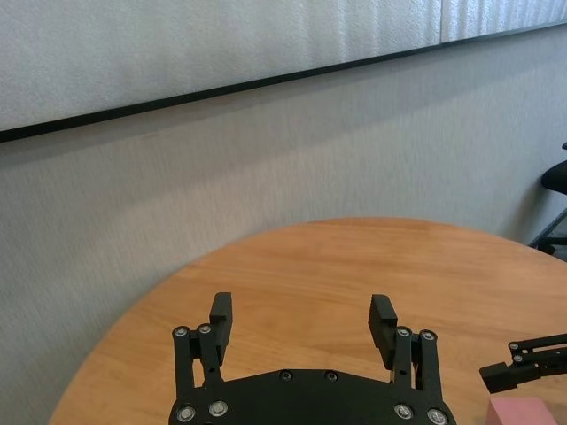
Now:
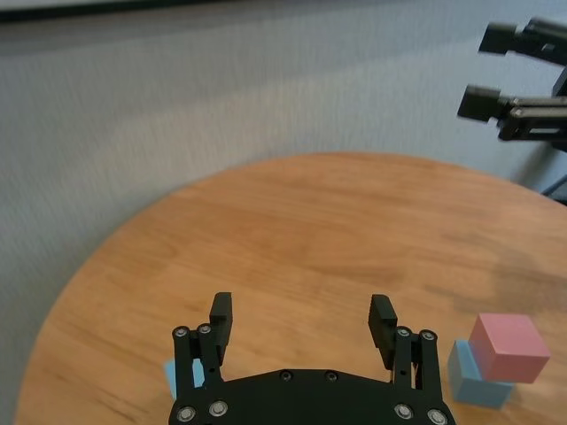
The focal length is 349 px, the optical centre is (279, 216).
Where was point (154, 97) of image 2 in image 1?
[154, 185]
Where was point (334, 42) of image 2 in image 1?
[320, 118]
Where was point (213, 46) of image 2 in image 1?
[207, 134]
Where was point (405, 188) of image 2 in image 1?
[402, 252]
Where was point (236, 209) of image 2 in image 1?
[237, 287]
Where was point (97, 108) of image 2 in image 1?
[100, 201]
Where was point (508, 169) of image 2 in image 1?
[504, 212]
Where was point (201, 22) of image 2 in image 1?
[195, 115]
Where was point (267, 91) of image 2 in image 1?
[260, 168]
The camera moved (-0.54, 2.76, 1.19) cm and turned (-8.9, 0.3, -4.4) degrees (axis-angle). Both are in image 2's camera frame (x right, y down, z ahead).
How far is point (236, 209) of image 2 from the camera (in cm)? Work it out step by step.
Match in image 1: (237, 287)
Lens distortion: small
Corrected for the turn = (237, 287) rotated by (8.9, -0.3, 4.4) degrees = (233, 229)
Disparity in y = 229 - 209 = 20 px
Pixels from centre = 229 - 216 = 13 px
Depth = (focal length * move down - pixels from centre * move ahead) / disparity = (349 * 2.76 - 13 * 1.19) / 20 = (963.24 - 15.47) / 20 = 947.77 / 20 = 47.4 cm
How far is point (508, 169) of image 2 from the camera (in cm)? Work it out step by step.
Match in image 1: (504, 212)
Lens distortion: small
Corrected for the turn = (504, 212) rotated by (8.9, -0.3, 4.4) degrees = (505, 175)
Disparity in y = 175 - 169 = 6 px, too small to triangulate
Depth by eye ~ 135.0 cm
